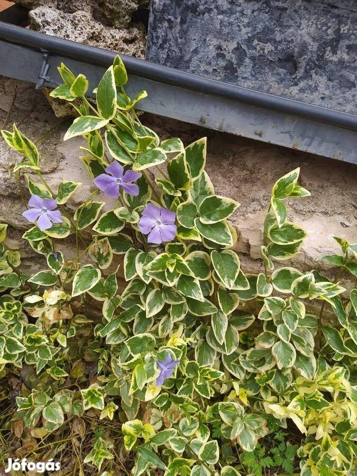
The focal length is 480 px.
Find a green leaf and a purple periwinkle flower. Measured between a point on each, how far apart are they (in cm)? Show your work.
Green leaf: at (107, 95), depth ≈ 46.3 cm
Purple periwinkle flower: at (117, 181), depth ≈ 49.1 cm
Gap across the image ≈ 8.0 cm
Depth gap = 49.1 − 46.3 = 2.8 cm
Straight-line distance = √(gap across the image² + depth gap²) = √(8.0² + 2.8²) = 8.5 cm
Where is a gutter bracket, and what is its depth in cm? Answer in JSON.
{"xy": [44, 71], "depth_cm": 52.3}
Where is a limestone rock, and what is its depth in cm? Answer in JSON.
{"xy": [88, 30], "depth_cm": 58.9}
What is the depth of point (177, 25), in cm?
52.9
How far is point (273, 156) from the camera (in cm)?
60.6
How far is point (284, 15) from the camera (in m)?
0.510
